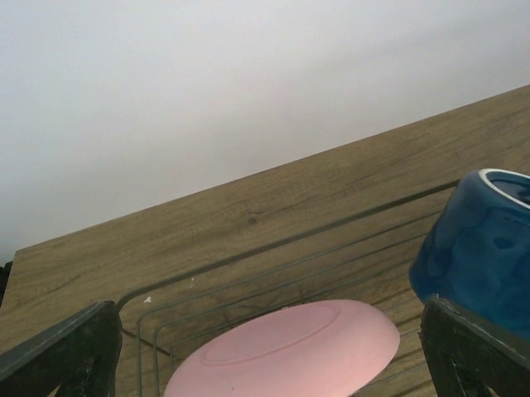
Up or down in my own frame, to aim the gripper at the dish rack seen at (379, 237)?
Down
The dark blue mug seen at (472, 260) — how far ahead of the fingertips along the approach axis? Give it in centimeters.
8.5 centimeters
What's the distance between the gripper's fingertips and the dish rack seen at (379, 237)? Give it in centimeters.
37.0 centimeters
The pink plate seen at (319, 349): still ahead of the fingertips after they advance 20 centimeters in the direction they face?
No
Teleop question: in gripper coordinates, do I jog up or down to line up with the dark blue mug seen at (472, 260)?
Down
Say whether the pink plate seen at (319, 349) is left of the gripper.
No
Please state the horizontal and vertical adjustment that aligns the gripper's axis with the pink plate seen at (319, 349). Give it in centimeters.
Right 3.2 centimeters; down 10.0 centimeters
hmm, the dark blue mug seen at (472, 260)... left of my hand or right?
Right
